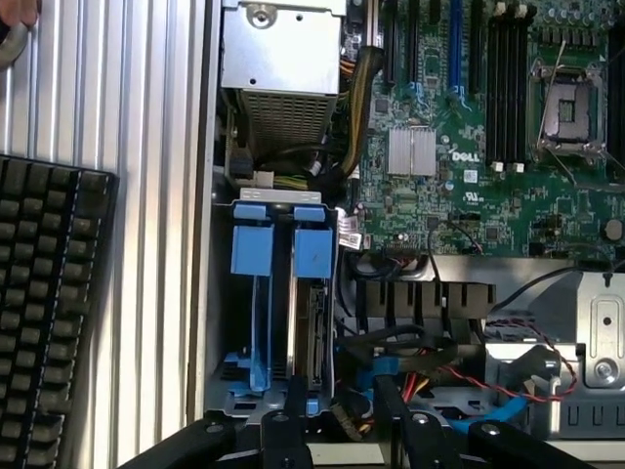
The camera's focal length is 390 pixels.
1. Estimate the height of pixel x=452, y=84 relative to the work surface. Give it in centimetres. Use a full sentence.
Measured up from the work surface, pixel x=452, y=84 is at 2.1 cm.
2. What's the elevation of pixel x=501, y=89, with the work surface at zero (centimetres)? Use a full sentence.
Measured up from the work surface, pixel x=501, y=89 is at 1.7 cm.
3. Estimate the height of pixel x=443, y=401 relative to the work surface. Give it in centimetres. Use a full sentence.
Measured up from the work surface, pixel x=443, y=401 is at 10.1 cm.
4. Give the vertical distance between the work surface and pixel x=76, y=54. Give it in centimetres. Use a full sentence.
Measured up from the work surface, pixel x=76, y=54 is at 0.0 cm.
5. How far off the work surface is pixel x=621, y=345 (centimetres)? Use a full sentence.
Measured up from the work surface, pixel x=621, y=345 is at 9.4 cm.
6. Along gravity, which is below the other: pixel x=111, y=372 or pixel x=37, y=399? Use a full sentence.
The one that's lower is pixel x=111, y=372.
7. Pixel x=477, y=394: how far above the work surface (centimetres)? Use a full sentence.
Measured up from the work surface, pixel x=477, y=394 is at 9.6 cm.
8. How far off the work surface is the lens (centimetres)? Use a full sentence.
The lens's height over the work surface is 36.4 cm.
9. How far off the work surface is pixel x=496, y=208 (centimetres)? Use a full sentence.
Relative to the work surface, the height of pixel x=496, y=208 is 1.5 cm.
